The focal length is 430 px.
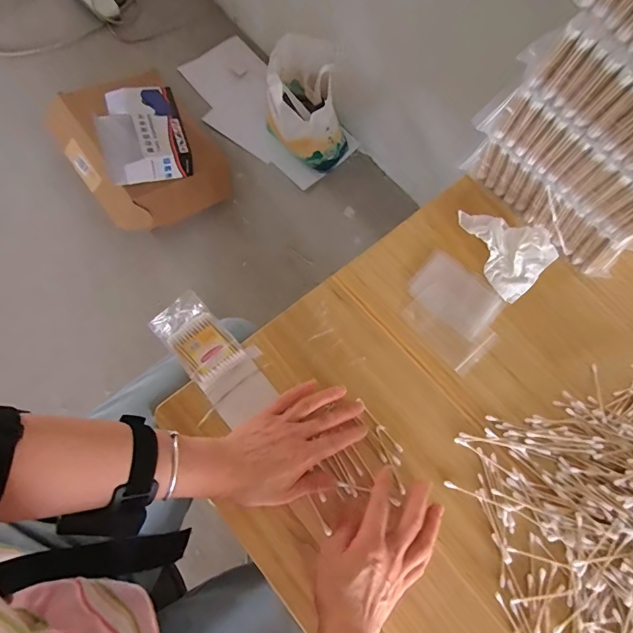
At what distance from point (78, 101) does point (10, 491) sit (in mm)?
2013

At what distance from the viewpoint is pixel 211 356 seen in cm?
51.3

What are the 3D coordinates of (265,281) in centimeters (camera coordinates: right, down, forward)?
(-15.7, -10.6, 132.3)

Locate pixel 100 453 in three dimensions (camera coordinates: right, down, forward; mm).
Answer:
(-176, 112, 351)

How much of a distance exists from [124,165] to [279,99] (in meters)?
0.520

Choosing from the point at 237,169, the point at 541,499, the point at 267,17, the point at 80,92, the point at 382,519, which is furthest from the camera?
the point at 267,17

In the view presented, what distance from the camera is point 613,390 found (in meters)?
0.539

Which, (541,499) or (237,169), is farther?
(237,169)

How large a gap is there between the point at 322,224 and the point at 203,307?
879 mm

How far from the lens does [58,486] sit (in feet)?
1.079

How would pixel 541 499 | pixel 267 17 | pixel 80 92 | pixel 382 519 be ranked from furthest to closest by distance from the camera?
1. pixel 267 17
2. pixel 80 92
3. pixel 541 499
4. pixel 382 519

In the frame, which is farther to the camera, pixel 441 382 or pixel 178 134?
pixel 178 134

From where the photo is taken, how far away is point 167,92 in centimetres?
151.2

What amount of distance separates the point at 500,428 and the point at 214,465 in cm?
33.1

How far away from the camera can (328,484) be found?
45.5 cm

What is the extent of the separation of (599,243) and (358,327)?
32.0cm

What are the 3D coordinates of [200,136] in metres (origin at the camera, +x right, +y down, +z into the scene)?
(-0.464, -0.716, 1.715)

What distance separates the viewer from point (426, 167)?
145.0cm

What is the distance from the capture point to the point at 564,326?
0.571 m

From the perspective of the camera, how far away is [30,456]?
1.040ft

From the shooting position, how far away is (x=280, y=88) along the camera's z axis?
4.079 ft

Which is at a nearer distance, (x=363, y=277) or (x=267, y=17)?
(x=363, y=277)

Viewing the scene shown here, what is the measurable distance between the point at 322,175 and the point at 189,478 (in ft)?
4.402
